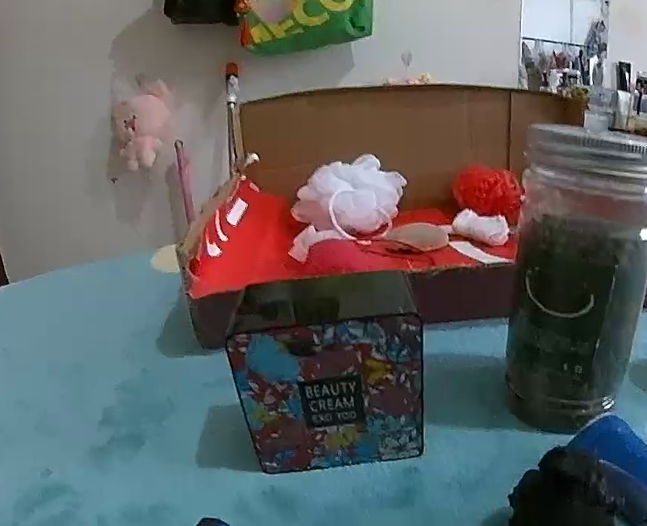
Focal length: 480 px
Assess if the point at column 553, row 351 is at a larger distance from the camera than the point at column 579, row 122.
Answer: No
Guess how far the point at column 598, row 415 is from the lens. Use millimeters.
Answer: 173 mm
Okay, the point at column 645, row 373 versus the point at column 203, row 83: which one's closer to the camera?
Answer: The point at column 645, row 373
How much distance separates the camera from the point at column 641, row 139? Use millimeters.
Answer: 143 mm
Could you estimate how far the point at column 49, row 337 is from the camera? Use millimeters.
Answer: 337 mm
